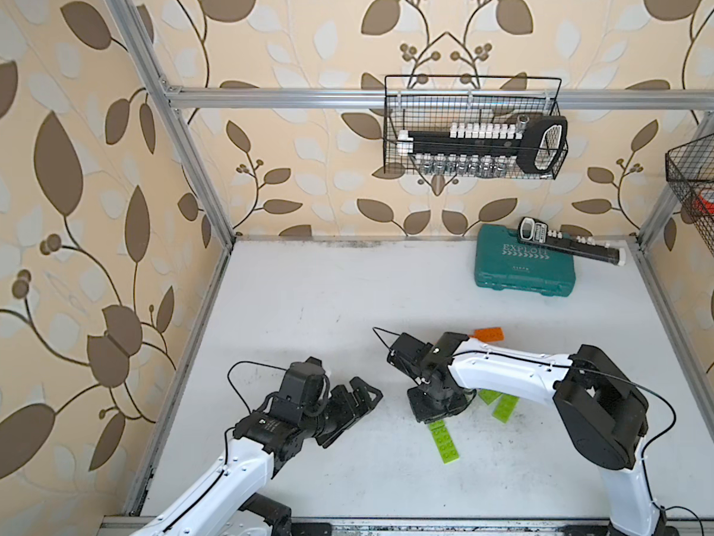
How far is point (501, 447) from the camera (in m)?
0.870
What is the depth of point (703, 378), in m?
1.013
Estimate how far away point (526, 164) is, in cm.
88.6
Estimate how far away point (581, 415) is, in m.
0.494
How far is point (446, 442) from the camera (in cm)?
87.2
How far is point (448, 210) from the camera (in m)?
1.194
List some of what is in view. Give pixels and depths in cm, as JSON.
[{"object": "socket rail in basket", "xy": [535, 145], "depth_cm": 84.9}, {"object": "socket rail on case", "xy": [534, 231], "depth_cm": 115.1}, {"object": "green tool case", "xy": [505, 262], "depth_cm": 112.0}]
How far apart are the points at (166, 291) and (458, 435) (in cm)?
71.6
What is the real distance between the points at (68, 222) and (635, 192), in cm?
123.1
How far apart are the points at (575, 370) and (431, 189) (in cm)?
70.8
